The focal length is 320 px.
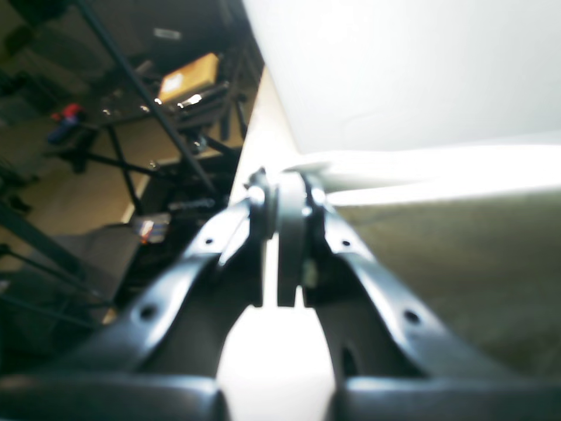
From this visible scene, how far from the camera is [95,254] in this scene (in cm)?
67.5

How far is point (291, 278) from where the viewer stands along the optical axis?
98 millimetres

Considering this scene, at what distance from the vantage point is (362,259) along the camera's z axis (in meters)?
0.08

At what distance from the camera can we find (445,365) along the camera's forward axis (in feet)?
0.17

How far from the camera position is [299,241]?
95 mm

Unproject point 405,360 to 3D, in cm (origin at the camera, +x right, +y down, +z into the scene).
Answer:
(2.2, 2.6, 5.5)

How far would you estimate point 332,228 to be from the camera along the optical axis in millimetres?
90

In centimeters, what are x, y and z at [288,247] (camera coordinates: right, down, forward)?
(0.3, 1.1, 9.6)

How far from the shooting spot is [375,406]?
39mm

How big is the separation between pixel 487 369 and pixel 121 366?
0.06 m

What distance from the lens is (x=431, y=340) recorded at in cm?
5.8

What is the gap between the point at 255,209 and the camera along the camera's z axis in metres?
0.10

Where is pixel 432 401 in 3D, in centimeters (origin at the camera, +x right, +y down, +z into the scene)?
(1.9, 2.4, 4.0)

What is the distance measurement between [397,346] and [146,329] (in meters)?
0.05
